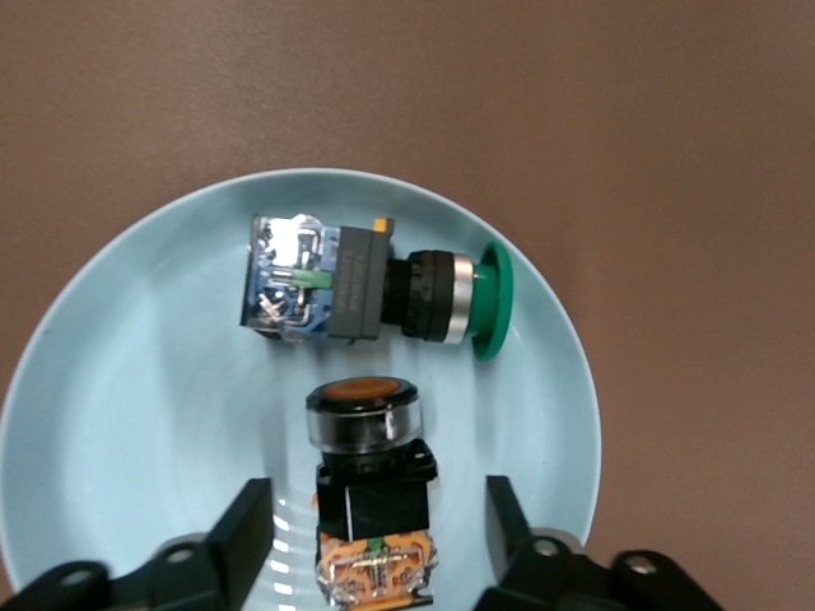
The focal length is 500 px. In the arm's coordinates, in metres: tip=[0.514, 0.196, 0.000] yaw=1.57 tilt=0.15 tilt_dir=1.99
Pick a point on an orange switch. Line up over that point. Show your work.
Orange switch: pixel (369, 490)
Where the gripper would land: (380, 497)
Error right in the picture ≈ -0.004 m
Error up in the picture ≈ 0.010 m
Picture right, in the arm's axes = (cos(yaw), sin(yaw)) = (cos(1.57), sin(1.57)) = (0.001, 1.000)
Picture up, in the arm's axes = (-sin(yaw), cos(yaw)) = (-1.000, 0.001)
Move = error right × picture right + error up × picture up = -0.004 × (0.001, 1.000) + 0.010 × (-1.000, 0.001) = (-0.010, -0.004) m
Goal = tip + move = (0.514, 0.196) + (-0.010, -0.004) = (0.504, 0.192) m
Length of the move = √((-0.010)² + (-0.004)²) = 0.011 m
Lined up already (within 0.02 m)? 0.011 < 0.02, so yes
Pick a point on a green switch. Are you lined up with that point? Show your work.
Green switch: pixel (369, 284)
Where the gripper would land: (380, 497)
Error right in the picture ≈ -0.003 m
Error up in the picture ≈ 0.070 m
Picture right, in the arm's axes = (cos(yaw), sin(yaw)) = (cos(1.57), sin(1.57)) = (0.001, 1.000)
Picture up, in the arm's axes = (-sin(yaw), cos(yaw)) = (-1.000, 0.001)
Move = error right × picture right + error up × picture up = -0.003 × (0.001, 1.000) + 0.070 × (-1.000, 0.001) = (-0.070, -0.003) m
Goal = tip + move = (0.514, 0.196) + (-0.070, -0.003) = (0.444, 0.193) m
Length of the move = √((-0.070)² + (-0.003)²) = 0.070 m
Lined up (within 0.02 m)? 0.070 ≥ 0.02, so no
